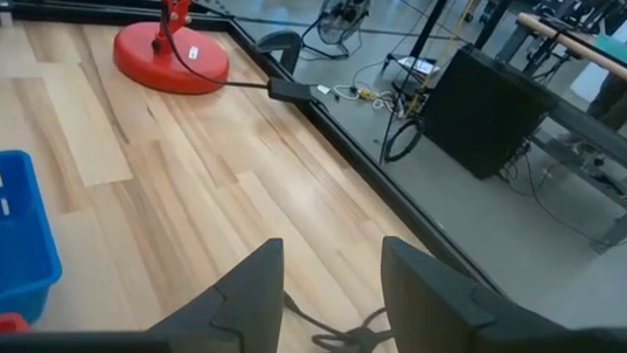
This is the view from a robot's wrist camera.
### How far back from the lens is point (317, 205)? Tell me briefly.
About 0.41 meters.

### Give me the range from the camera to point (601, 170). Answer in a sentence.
The depth is 2.34 meters.

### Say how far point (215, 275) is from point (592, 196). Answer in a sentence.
That's roughly 3.06 meters.

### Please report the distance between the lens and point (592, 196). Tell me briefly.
Maybe 2.64 meters.

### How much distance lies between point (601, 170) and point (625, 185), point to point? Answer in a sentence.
My estimate is 0.14 meters.

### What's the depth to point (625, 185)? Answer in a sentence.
That's 2.28 meters.

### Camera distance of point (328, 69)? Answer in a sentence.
It's roughly 2.97 meters from the lens.

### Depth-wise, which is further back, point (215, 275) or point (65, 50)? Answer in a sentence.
I think point (65, 50).

